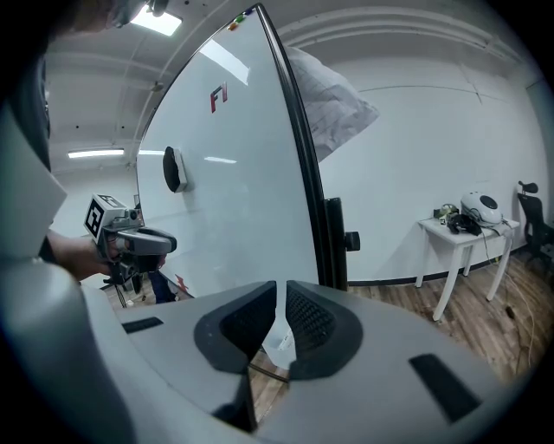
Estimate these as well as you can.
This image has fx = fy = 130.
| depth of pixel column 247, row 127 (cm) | 18 |
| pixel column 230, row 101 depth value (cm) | 18 |
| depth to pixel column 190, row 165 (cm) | 27 |
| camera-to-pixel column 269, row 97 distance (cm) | 16 |
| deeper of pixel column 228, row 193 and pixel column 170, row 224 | pixel column 170, row 224 |
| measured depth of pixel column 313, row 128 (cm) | 17 |
